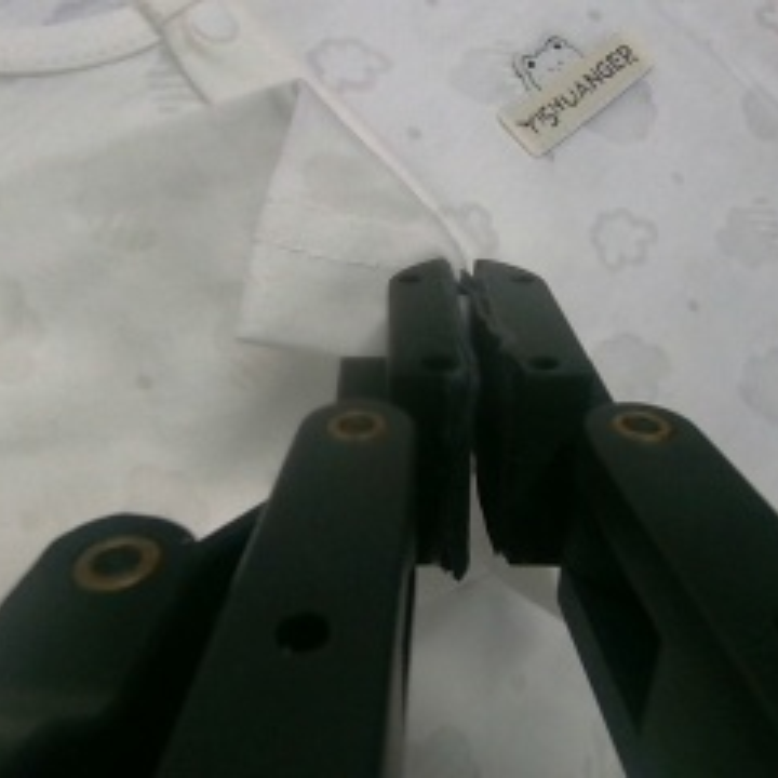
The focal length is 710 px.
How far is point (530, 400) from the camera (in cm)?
8.5
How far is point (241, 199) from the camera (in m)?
0.134
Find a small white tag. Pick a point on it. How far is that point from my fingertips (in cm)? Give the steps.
Where the fingertips would meet: at (443, 358), depth ≈ 10.8 cm
Small white tag: at (585, 85), depth ≈ 15.9 cm
Forward = object depth - fingertip depth = 15.9 - 10.8 = 5.1 cm
Right of the fingertips ≈ 3.5 cm
Down from the fingertips ≈ -6.4 cm
Straight-line distance = √(forward² + right² + down²) = √(5.1² + 3.5² + (-6.4)²) = 8.9 cm
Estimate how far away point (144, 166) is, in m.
0.135
